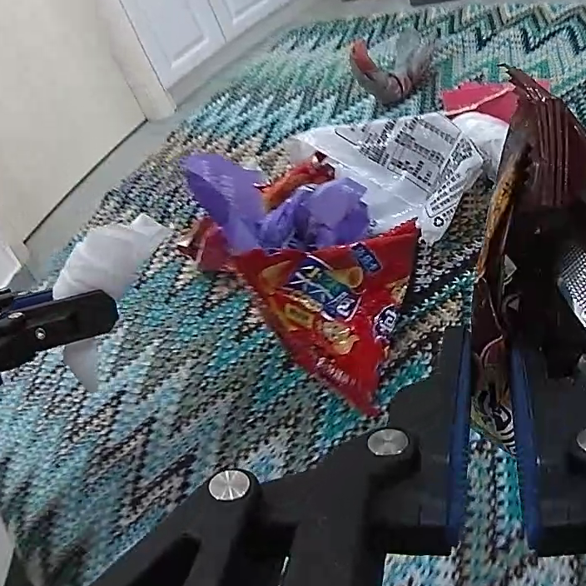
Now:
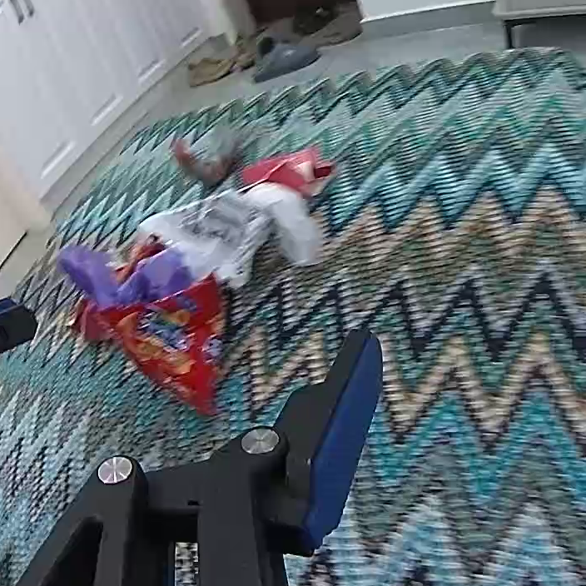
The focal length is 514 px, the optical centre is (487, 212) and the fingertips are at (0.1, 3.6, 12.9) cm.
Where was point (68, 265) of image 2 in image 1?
[197, 178]
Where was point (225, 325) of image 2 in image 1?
[407, 292]
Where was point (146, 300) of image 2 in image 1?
[302, 242]
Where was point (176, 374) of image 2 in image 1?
[332, 353]
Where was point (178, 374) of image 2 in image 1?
[335, 354]
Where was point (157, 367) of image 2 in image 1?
[307, 341]
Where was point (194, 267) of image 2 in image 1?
[371, 206]
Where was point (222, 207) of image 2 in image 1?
[422, 133]
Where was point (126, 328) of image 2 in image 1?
[270, 280]
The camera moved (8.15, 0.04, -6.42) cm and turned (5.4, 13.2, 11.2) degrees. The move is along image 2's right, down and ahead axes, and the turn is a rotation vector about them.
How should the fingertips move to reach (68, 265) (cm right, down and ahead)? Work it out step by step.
Match in image 1: (197, 178)
Lens distortion: too large to triangulate
Depth ≈ 22.4 cm
Right of the camera ≈ -24.5 cm
Down from the camera ≈ 3.1 cm
Offset = (right, down, depth) − fingertips = (-24.5, 3.1, 22.4) − (0.1, 3.6, 12.9) = (-24.6, -0.5, 9.5) cm
Would the fingertips close on that exact spot? no
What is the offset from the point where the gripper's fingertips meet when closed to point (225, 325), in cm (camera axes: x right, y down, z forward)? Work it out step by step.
Match in image 1: (407, 292)
Lens distortion: too large to triangulate
Depth ≈ 29.3 cm
Right of the camera ≈ -16.8 cm
Down from the camera ≈ 7.2 cm
Offset = (right, down, depth) − fingertips = (-16.8, 7.2, 29.3) − (0.1, 3.6, 12.9) = (-16.9, 3.6, 16.4) cm
Would the fingertips close on that exact spot? no
